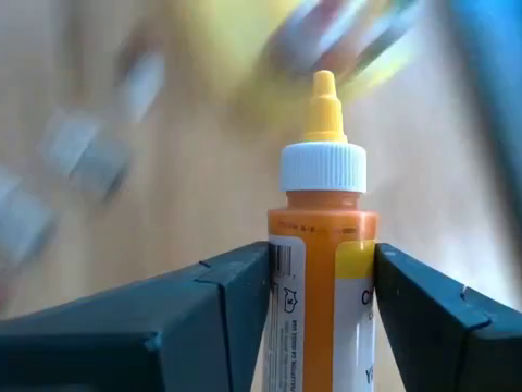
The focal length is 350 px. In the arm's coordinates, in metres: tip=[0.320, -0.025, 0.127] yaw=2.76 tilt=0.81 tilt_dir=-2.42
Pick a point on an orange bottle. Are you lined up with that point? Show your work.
Orange bottle: at (321, 235)
Where the gripper would land if lowered vertically: (326, 256)
Gap right in the picture: about -0.012 m
Gap up in the picture: about 0.002 m
Picture right, in the arm's axes = (cos(yaw), sin(yaw)) = (cos(2.76), sin(2.76)) = (-0.928, 0.372)
Picture up, in the arm's axes = (-sin(yaw), cos(yaw)) = (-0.372, -0.928)
Move = gap right * picture right + gap up * picture up = -0.012 * (-0.928, 0.372) + 0.002 * (-0.372, -0.928) = (0.010, -0.006) m
Goal = tip + move = (0.320, -0.025) + (0.010, -0.006) = (0.330, -0.031) m
Distance to move = sqrt(0.010^2 + (-0.006)^2) = 0.012 m
Lined up (within 0.02 m)? 0.012 < 0.02, so yes
